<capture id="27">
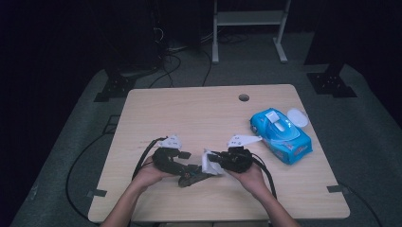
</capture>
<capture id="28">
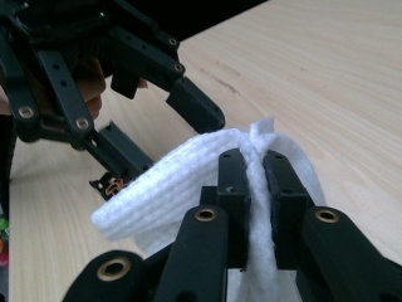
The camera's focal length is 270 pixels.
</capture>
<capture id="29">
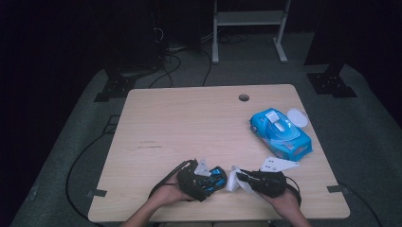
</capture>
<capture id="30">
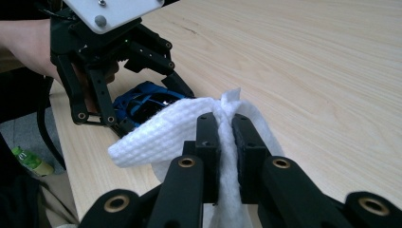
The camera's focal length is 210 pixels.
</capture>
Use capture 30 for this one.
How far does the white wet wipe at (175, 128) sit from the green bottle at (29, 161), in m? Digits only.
1.14

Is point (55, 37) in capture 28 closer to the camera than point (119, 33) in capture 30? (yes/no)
Yes

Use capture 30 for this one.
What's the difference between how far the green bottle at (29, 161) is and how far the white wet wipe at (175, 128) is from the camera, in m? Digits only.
0.82

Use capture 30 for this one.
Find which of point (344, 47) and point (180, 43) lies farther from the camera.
point (180, 43)

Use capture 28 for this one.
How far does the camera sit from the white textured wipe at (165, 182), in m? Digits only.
0.10

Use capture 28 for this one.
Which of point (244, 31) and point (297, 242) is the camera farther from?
point (244, 31)

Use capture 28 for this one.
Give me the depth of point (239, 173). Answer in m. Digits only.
0.09

